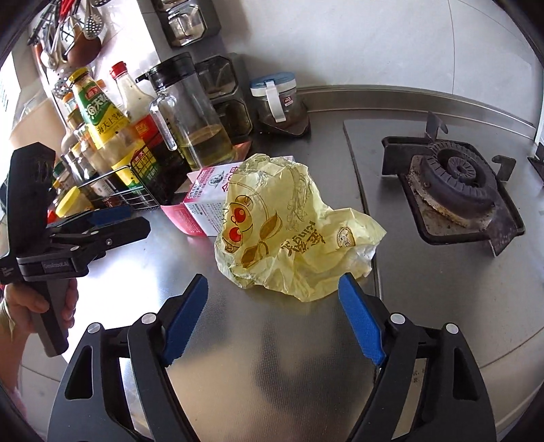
[INFO] object width the crumpled yellow wrapper (centimetres): 11.9
[INFO] measured depth of the crumpled yellow wrapper (centimetres): 16.6
